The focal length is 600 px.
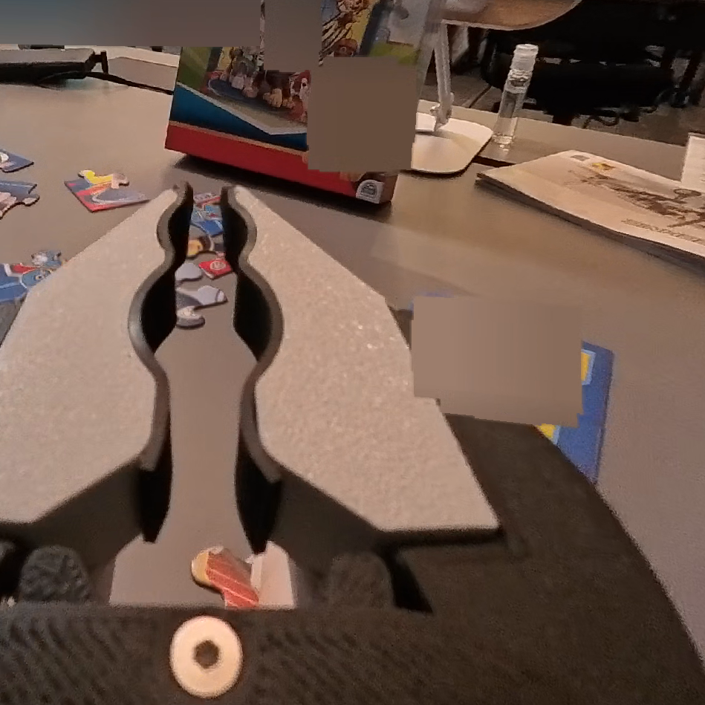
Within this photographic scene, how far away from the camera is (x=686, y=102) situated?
3.538 m

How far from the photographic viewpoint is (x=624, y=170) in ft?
1.735

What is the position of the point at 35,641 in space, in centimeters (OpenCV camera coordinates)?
(-2.7, 2.4, 5.1)

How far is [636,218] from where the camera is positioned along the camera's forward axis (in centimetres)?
45.0

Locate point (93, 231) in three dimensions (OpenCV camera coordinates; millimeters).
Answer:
(-165, -78, 345)

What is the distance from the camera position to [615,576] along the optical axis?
7.3 cm

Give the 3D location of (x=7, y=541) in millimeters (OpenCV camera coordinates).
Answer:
(-36, 19, 61)

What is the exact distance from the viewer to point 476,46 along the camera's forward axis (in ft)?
12.683

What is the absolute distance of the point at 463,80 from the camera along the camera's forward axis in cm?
389.3

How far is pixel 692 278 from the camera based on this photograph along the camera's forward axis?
40.6 centimetres

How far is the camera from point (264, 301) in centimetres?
9.8

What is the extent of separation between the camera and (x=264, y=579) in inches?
7.82
